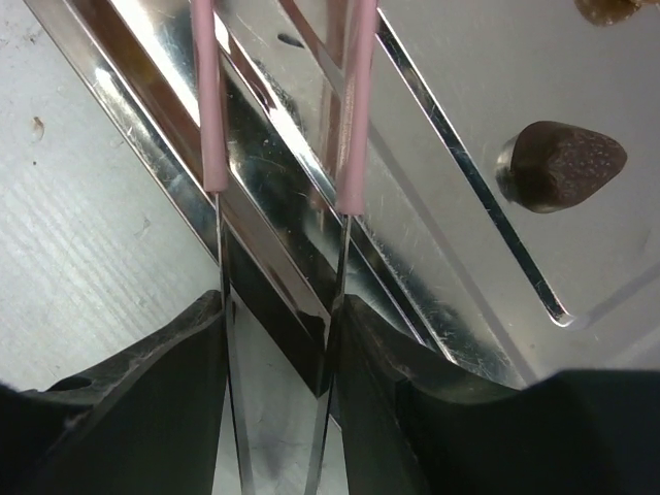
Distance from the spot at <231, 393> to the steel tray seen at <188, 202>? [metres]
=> 0.067
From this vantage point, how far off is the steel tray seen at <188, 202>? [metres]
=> 0.142
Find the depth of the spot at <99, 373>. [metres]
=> 0.077
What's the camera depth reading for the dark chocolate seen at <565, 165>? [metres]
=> 0.153
